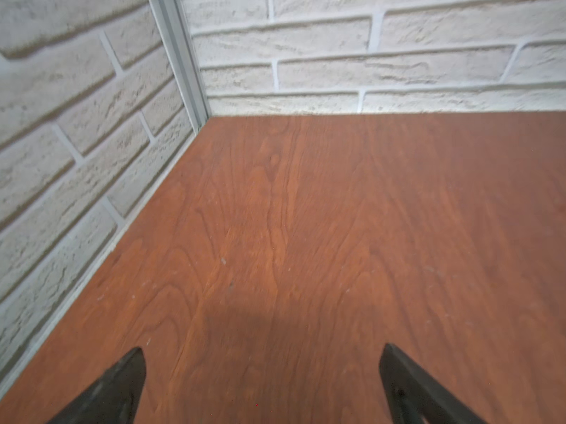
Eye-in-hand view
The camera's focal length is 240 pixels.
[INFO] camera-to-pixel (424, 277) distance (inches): 8.1
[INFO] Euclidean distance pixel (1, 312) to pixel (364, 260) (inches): 12.2
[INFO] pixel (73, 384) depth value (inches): 7.0
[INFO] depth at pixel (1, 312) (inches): 6.9
